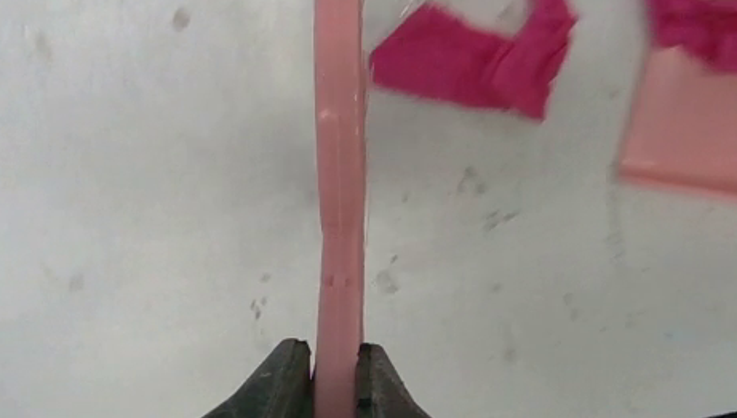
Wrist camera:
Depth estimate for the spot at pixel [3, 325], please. ~12.5 inches
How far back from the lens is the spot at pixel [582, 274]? ~13.0 inches
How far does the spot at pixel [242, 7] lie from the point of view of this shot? ~11.6 inches
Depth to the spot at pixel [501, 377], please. ~13.3 inches
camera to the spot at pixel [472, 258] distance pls ~12.8 inches
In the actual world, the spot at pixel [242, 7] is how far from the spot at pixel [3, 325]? ~7.2 inches
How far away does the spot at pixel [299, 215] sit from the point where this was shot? ~12.4 inches
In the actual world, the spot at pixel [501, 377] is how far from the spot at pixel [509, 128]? ~4.8 inches
